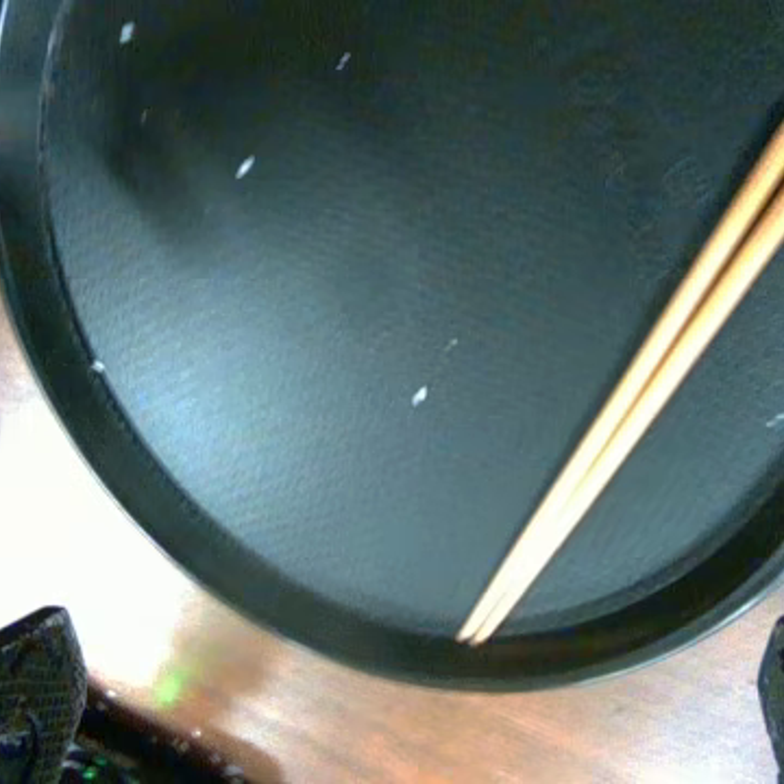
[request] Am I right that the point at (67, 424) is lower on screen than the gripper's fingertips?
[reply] no
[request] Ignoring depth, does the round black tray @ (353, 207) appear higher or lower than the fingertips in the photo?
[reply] higher
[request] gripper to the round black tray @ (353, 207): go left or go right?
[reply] left
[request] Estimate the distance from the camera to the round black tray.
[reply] approximately 0.273 metres
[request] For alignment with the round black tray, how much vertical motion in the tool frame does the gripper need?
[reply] up: 0.021 metres
